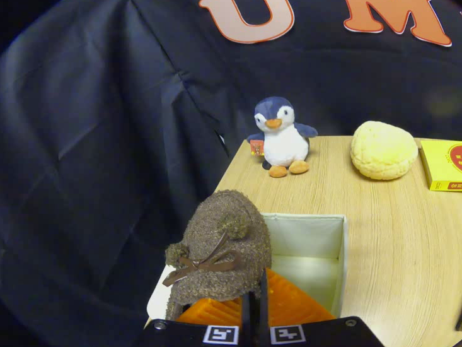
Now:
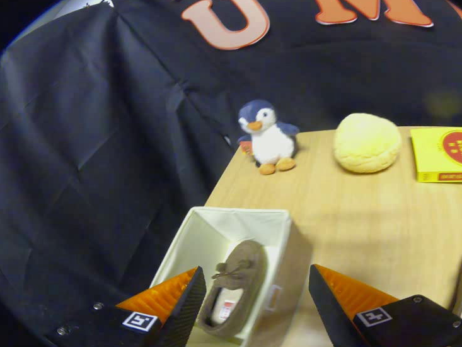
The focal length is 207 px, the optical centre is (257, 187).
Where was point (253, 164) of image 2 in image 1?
[260, 166]
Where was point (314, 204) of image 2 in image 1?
[334, 209]
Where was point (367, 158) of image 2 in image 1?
[389, 165]
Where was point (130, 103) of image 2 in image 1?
[124, 89]
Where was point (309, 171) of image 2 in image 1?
[323, 175]
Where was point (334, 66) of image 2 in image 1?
[351, 73]
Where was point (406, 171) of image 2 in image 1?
[419, 180]
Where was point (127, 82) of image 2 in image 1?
[124, 66]
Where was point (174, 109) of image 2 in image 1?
[171, 101]
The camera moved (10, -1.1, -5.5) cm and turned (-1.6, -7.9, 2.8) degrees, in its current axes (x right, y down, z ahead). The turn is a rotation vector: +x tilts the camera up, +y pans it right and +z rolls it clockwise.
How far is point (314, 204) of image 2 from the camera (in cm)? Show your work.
Same point in image 1: (334, 209)
Lens distortion: too large to triangulate
Depth ≈ 47.2 cm
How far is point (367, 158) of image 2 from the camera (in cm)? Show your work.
Same point in image 1: (389, 165)
Lens distortion: too large to triangulate
Depth ≈ 40.2 cm
